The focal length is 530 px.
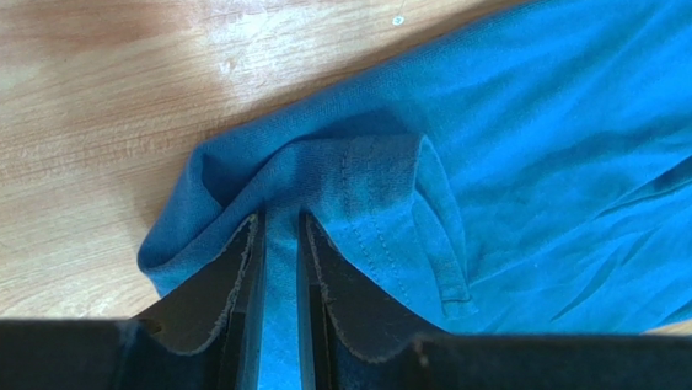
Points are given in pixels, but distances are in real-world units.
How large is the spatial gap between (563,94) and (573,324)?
13.2 centimetres

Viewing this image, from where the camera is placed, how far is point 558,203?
0.643 ft

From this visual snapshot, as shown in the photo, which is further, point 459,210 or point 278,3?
point 459,210

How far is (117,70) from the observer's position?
11.5 centimetres

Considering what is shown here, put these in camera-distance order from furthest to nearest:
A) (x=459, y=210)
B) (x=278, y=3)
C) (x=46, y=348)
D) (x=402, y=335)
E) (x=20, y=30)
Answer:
1. (x=459, y=210)
2. (x=278, y=3)
3. (x=20, y=30)
4. (x=402, y=335)
5. (x=46, y=348)

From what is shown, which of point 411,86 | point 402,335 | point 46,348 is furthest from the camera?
point 411,86

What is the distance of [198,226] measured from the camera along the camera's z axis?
135mm

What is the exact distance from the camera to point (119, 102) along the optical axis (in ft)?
0.394

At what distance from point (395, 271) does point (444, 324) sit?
0.046m

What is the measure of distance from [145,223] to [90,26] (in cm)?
5.7

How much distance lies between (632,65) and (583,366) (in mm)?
171

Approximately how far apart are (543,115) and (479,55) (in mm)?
35

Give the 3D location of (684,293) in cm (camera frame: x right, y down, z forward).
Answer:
(15.9, 4.6, 27.4)

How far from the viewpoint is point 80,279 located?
0.144m

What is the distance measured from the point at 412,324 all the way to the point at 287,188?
6.9 cm

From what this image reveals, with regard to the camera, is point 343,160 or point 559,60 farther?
point 559,60

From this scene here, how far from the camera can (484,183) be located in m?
0.181

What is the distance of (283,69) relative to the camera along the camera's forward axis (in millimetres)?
134

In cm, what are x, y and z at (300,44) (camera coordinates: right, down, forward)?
(-1.2, -3.8, 13.2)

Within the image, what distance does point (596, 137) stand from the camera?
19.1cm

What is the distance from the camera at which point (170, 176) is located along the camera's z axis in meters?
0.138

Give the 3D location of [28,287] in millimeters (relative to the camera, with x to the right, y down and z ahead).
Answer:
(-87, 26, 138)

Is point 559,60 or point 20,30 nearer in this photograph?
point 20,30
